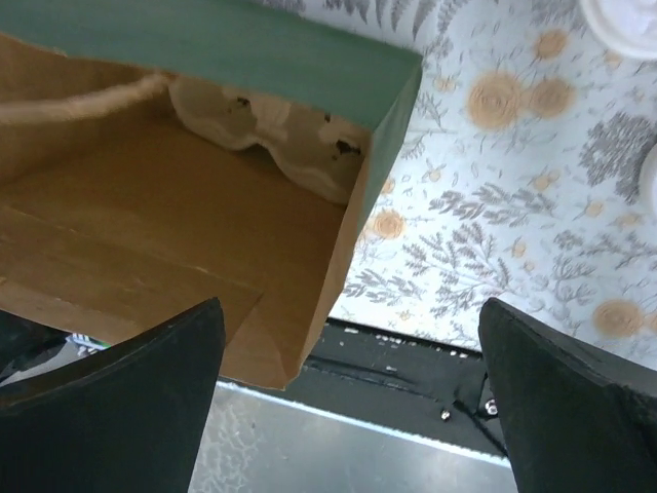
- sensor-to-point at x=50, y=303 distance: 208 mm
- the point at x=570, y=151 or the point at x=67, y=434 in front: The point at x=67, y=434
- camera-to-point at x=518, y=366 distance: 110 mm
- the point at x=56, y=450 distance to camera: 68 mm
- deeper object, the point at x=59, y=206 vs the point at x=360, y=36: The point at x=360, y=36
